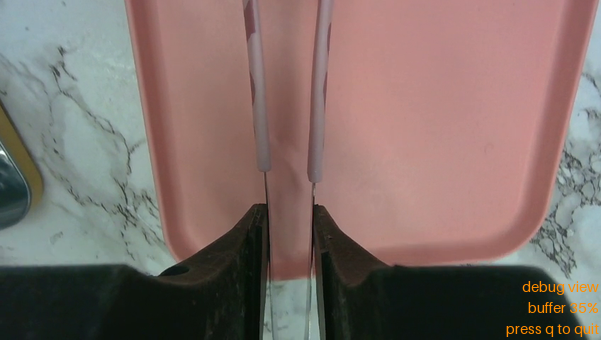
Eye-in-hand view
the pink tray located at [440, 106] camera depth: 16.8 centimetres
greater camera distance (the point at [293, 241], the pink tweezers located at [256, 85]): The point at [293, 241]
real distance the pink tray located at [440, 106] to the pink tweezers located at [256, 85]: 9.9 centimetres
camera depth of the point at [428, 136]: 17.2 centimetres
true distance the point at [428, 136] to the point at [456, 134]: 1.7 centimetres
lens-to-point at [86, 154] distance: 15.6 centimetres
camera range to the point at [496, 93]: 16.9 centimetres
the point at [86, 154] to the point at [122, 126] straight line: 2.4 centimetres
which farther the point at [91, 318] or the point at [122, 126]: The point at [122, 126]
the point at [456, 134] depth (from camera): 17.3 centimetres
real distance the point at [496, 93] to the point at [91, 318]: 19.8 centimetres
